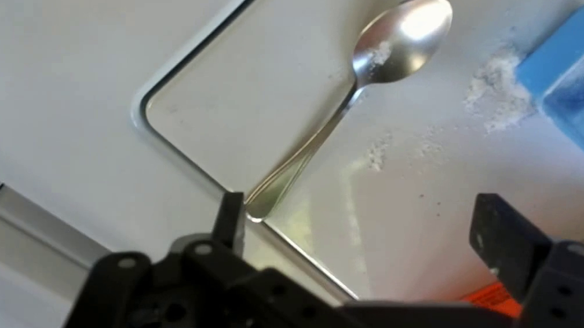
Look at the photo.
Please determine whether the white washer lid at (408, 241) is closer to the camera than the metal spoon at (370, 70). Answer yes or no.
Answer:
no
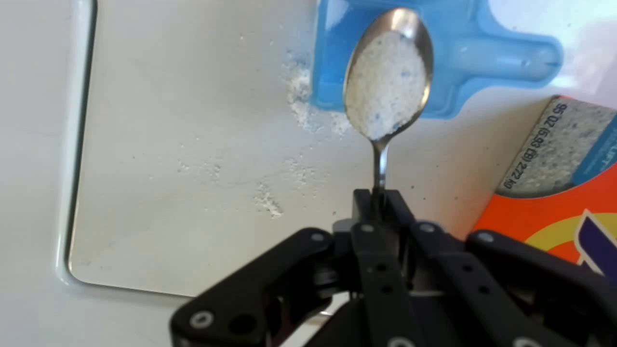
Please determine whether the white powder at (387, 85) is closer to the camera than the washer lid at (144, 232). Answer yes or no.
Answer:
yes
